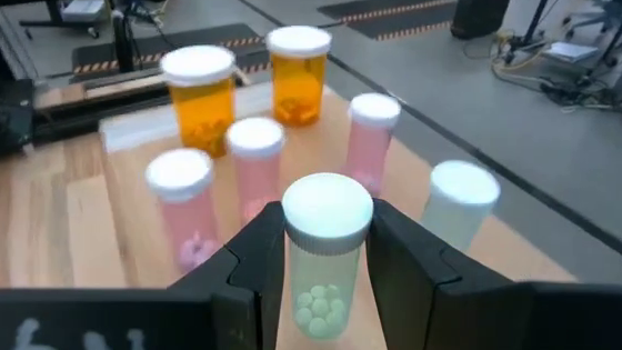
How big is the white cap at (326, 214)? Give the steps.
Real span ≈ 2.4 cm
Edges: (284, 214), (371, 214)
Apparent span = 371 - 284 = 87 px
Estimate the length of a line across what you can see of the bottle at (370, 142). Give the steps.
Real span ≈ 2.2 cm
Edges: (349, 137), (388, 147)
Apparent span = √((388 - 349)² + (147 - 137)²) = 40 px
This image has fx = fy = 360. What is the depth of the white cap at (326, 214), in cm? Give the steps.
Depth = focal length · real span / apparent span = 360 · 2.4 / 87 = 9.9 cm
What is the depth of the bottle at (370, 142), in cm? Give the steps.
Depth = focal length · real span / apparent span = 360 · 2.2 / 40 = 19.8 cm
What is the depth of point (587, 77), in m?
2.390
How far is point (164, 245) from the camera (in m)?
0.197
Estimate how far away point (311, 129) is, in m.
0.284
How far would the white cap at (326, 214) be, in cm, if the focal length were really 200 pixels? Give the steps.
Depth = focal length · real span / apparent span = 200 · 2.4 / 87 = 5.5 cm
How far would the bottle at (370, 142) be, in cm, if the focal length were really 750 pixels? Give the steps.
Depth = focal length · real span / apparent span = 750 · 2.2 / 40 = 41.3 cm
